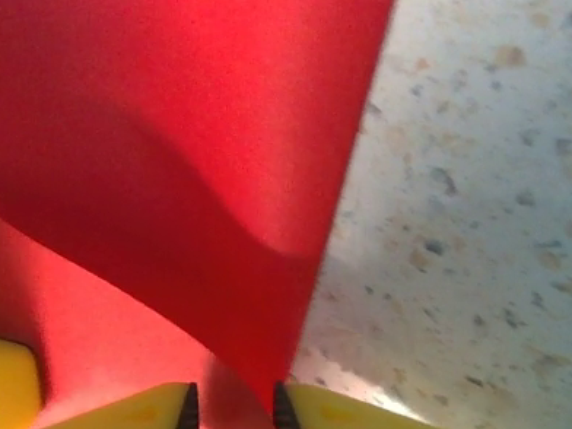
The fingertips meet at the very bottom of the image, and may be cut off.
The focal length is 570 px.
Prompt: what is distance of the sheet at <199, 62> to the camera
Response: Depth: 9.8 cm.

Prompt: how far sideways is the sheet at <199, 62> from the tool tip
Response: My estimate is 0.7 cm to the left.

